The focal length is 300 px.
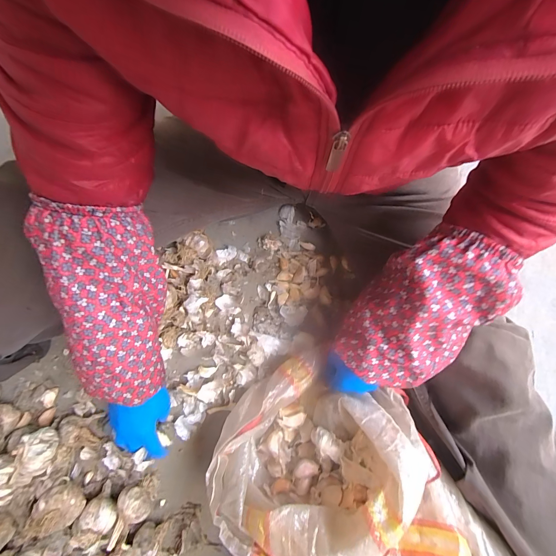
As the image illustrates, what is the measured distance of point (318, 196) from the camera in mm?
458

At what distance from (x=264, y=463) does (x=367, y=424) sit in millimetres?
162

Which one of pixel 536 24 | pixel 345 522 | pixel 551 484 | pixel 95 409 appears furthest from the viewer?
pixel 95 409

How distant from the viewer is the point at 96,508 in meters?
0.415

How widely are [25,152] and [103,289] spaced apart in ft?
0.430

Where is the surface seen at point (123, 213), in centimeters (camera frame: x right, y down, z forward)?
(-15.2, -6.3, 29.4)

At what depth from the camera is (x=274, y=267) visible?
0.529 meters

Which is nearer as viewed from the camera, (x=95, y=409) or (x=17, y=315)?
(x=17, y=315)

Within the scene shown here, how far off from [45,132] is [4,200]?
0.219m

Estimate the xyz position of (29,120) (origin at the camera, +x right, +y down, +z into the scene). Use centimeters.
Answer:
(-16.7, -10.6, 20.2)

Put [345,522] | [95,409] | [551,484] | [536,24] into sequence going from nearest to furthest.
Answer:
[536,24] < [345,522] < [551,484] < [95,409]

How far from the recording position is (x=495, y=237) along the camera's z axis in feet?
0.954

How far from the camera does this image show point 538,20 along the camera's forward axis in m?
0.098

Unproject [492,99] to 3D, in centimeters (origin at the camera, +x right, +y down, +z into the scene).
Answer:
(10.7, -8.9, 14.9)

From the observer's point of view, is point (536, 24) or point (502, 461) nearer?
point (536, 24)

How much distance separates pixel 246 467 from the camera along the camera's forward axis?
38.8 cm

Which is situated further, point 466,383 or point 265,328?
point 265,328

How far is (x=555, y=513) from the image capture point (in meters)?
0.365

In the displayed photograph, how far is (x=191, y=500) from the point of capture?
456 millimetres

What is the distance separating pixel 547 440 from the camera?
377mm

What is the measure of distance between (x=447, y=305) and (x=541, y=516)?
12.07 inches

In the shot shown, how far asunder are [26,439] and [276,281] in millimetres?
420

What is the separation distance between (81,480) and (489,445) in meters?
0.579
